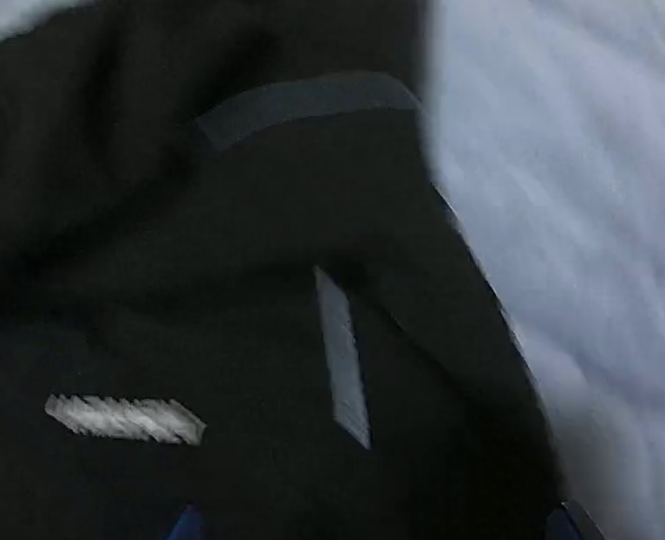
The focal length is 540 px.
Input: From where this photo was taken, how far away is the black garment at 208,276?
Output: The camera is 25.9 centimetres from the black garment at 208,276.
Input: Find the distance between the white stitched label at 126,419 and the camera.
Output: The camera is 23.5 centimetres from the white stitched label at 126,419.
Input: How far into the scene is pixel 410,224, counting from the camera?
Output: Approximately 25.2 centimetres.
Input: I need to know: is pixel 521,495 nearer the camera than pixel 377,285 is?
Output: yep
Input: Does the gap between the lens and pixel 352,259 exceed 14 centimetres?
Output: yep
